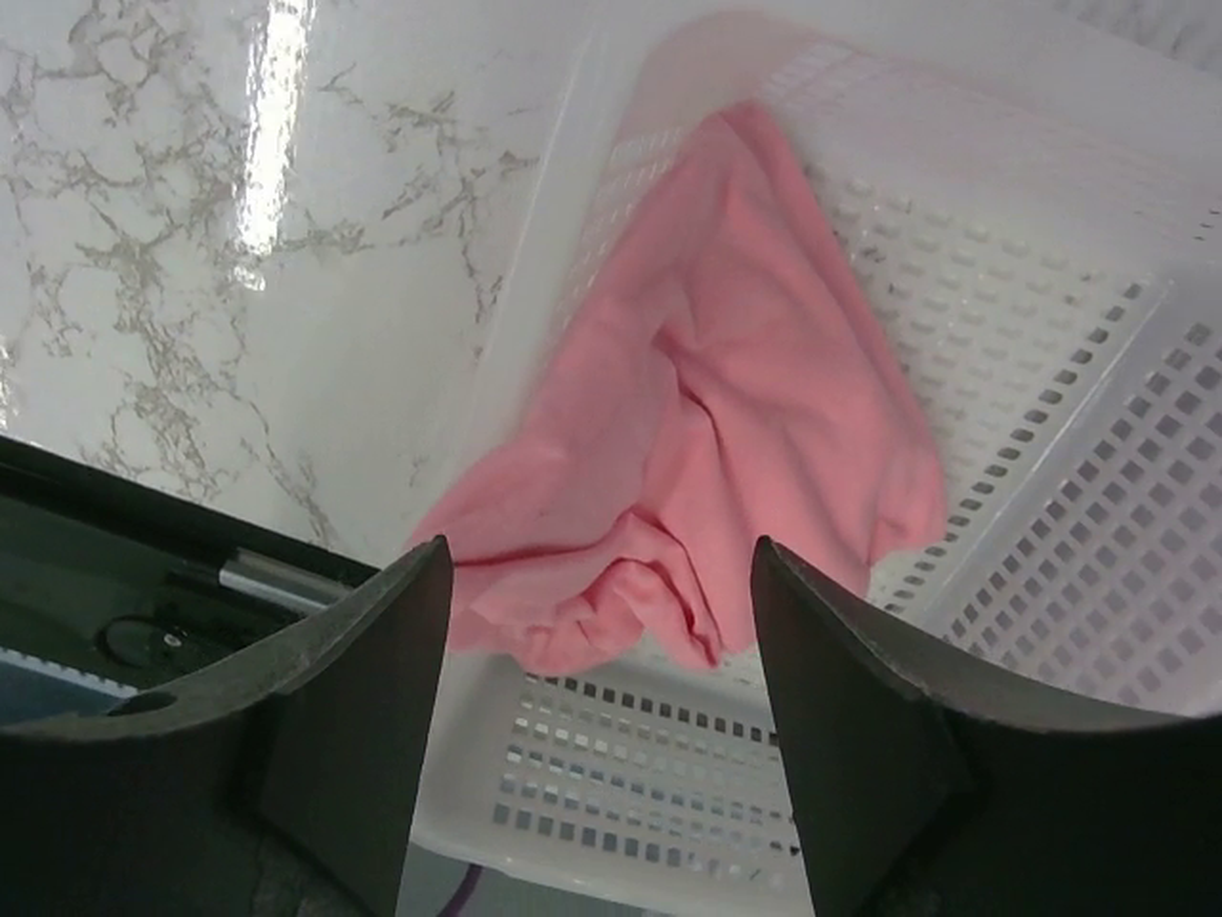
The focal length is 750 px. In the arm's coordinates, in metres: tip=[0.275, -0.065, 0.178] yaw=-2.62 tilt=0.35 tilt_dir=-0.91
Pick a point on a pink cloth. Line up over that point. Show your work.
Pink cloth: pixel (722, 402)
Going straight down, the gripper lands at: (612, 411)
Error right in the picture ≈ 0.036 m
Error up in the picture ≈ -0.021 m
Picture right, in the arm's axes = (cos(yaw), sin(yaw)) = (cos(-2.62), sin(-2.62)) = (-0.867, -0.498)
Picture up, in the arm's axes = (-sin(yaw), cos(yaw)) = (0.498, -0.867)
Move = error right × picture right + error up × picture up = 0.036 × (-0.867, -0.498) + (-0.021) × (0.498, -0.867) = (-0.042, 0.000) m
Goal = tip + move = (0.275, -0.065) + (-0.042, 0.000) = (0.233, -0.065) m
Length of the move = √((-0.042)² + 0.000²) = 0.042 m
Lined up to begin with (within 0.02 m)? 0.042 ≥ 0.02, so no
